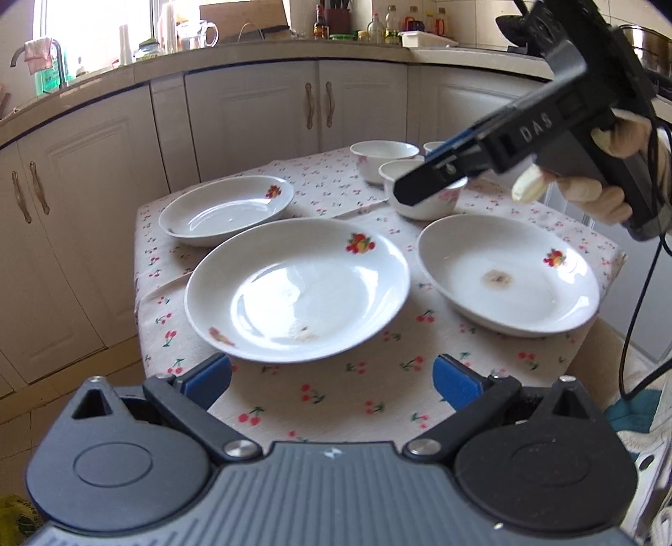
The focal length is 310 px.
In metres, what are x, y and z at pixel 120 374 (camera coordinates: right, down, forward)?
(-0.698, 0.303, 0.828)

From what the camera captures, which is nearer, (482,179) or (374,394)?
(374,394)

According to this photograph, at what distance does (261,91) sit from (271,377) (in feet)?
2.549

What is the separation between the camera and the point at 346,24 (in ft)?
3.362

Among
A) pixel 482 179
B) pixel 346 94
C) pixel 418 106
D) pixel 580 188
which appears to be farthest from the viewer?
pixel 418 106

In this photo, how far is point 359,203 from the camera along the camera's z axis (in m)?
0.416

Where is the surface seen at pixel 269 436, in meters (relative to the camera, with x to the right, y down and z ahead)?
(-0.038, 0.093, 0.170)

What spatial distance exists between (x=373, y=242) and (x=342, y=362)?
0.122 metres

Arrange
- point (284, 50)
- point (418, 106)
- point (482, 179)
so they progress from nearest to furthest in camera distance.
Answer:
point (482, 179)
point (284, 50)
point (418, 106)

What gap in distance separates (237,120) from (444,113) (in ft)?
2.155

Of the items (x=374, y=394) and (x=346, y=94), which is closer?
(x=374, y=394)

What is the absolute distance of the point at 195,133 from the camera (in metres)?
0.673

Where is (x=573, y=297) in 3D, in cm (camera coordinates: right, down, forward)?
(22.3, 1.4, 22.7)

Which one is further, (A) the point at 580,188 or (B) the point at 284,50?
(B) the point at 284,50

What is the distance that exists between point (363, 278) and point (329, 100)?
76.8 cm

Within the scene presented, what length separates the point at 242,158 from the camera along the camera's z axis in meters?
0.783

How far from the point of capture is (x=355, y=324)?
0.763 feet

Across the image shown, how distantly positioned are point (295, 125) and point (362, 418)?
0.847m

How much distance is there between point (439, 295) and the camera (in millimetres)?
263

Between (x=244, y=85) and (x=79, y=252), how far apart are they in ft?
2.018

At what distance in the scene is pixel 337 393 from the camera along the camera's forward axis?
19.4 centimetres

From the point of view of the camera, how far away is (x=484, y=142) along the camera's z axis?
0.371 feet

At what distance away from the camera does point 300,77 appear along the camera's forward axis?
0.743m
